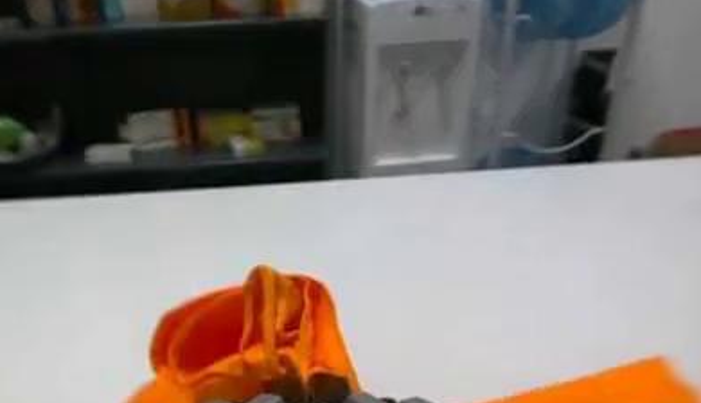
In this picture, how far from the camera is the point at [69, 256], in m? 0.57 metres
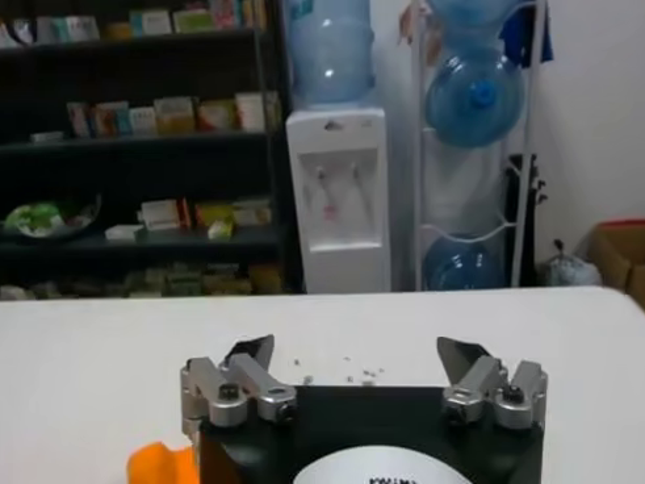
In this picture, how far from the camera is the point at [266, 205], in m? 1.67 metres
